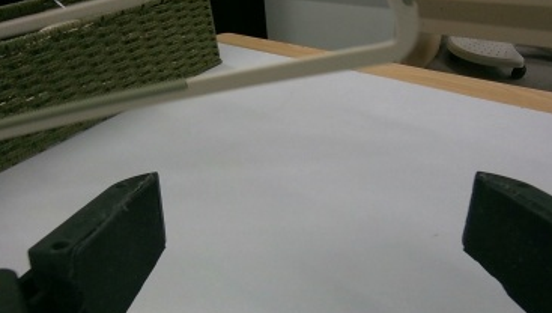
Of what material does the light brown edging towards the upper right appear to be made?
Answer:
The light brown edging appears to be made of wood.
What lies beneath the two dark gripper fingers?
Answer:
A flat white surface lies beneath the two dark gripper fingers.
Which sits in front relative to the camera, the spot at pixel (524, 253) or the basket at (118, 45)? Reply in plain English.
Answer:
Measured from the camera, the closer of the spot at pixel (524, 253) and the basket at (118, 45) is the spot at pixel (524, 253).
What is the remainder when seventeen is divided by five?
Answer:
The remainder is two.
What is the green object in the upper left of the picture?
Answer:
The green object in the upper left appears to be a woven basket.
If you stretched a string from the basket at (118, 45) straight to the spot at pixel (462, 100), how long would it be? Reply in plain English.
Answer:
From the basket at (118, 45) to the spot at pixel (462, 100) it is 0.424 m.
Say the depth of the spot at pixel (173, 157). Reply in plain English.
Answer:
The distance between the lens and the spot at pixel (173, 157) is 0.353 m.
